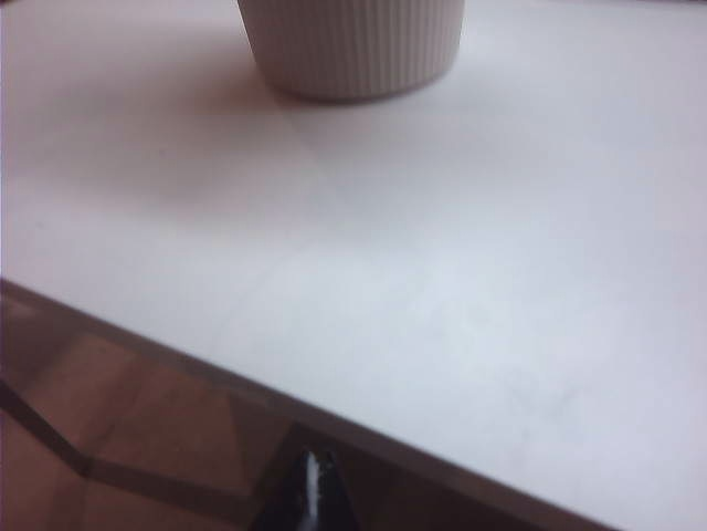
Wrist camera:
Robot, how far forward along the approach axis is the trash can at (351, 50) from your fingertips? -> It's 35.3 cm.
